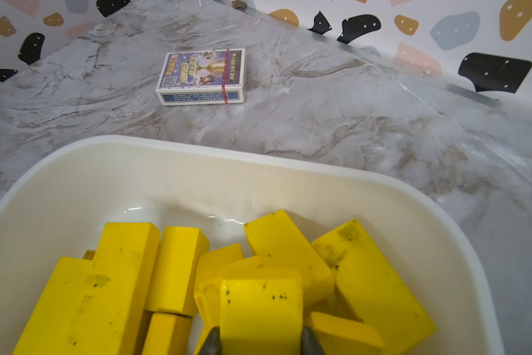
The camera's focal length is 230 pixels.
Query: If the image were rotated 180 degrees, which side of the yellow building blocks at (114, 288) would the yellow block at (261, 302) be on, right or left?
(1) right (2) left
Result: 2
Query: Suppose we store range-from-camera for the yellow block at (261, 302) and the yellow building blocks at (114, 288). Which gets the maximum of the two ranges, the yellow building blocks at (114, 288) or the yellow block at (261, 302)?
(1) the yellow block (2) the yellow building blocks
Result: 2
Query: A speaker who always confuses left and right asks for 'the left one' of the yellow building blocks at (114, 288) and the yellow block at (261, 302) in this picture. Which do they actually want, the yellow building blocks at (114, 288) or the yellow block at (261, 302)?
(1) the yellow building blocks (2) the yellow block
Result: 2
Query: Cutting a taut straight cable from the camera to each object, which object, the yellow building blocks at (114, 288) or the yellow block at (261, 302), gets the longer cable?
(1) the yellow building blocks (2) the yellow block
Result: 1
